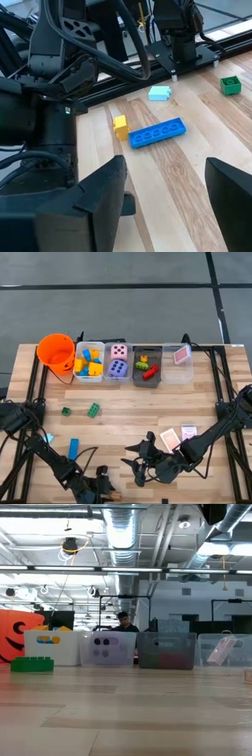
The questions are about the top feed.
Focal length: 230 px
- Quick one: lateral offset from the jaws to the yellow block at 121,126? Reply in plain English.
- Taken left-right from the claw, the yellow block at 121,126 is located 5.1 centimetres to the left.
- Give the distance from the end effector fingertips to the light-blue block at 159,94. Reply in plain English.
- The light-blue block at 159,94 lies roughly 37.8 centimetres from the fingertips.
- Quick one: depth of the yellow block at 121,126? Reply in plain English.
- Judging by eye, the yellow block at 121,126 is 39.4 centimetres from the camera.
- In the approach direction, what's the distance between the fingertips and the blue bar at 156,131? Reply in plain English.
- In the pointing direction, the distance still to close between the jaws and the blue bar at 156,131 is 27.3 centimetres.
